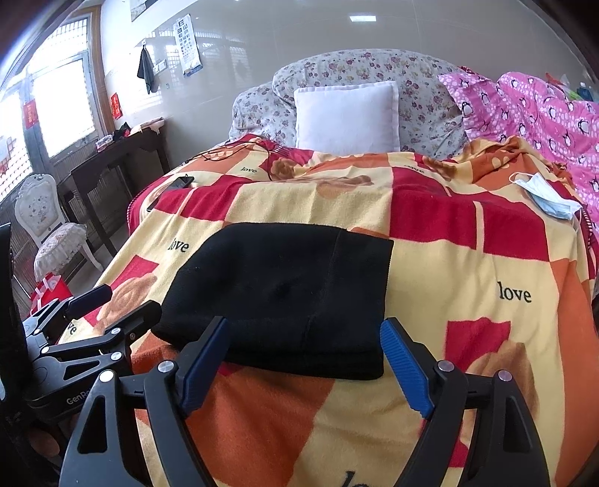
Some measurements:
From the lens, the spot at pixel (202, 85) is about 111.5cm away.
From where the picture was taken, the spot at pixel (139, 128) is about 123.6cm away.
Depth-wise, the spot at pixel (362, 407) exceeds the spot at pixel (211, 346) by 5.3cm.
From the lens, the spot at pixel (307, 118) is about 72.5cm away.
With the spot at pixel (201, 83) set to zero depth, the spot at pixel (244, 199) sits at -76.3cm.
